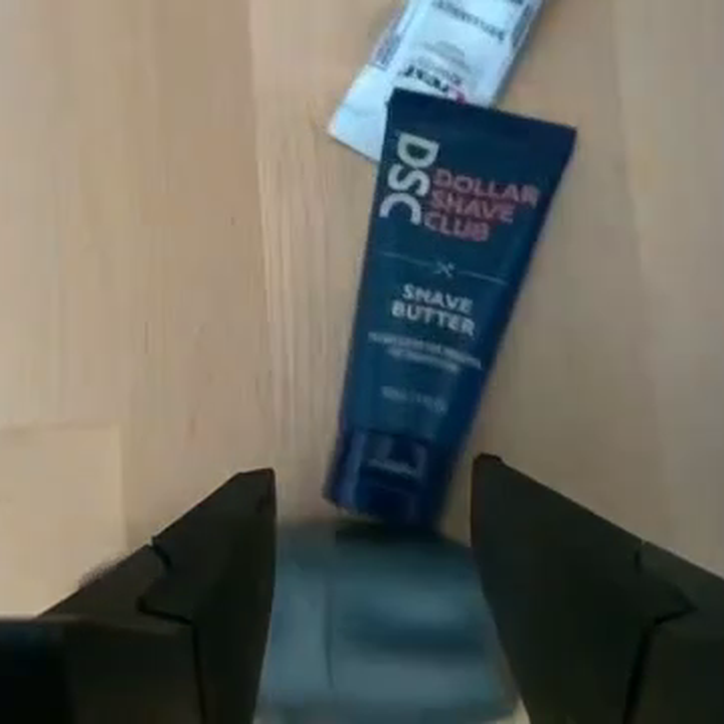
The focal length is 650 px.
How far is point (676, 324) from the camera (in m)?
0.149
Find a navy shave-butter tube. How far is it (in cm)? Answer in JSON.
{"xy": [471, 159], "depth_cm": 15.3}
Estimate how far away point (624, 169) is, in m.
0.155
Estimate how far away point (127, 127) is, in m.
0.192
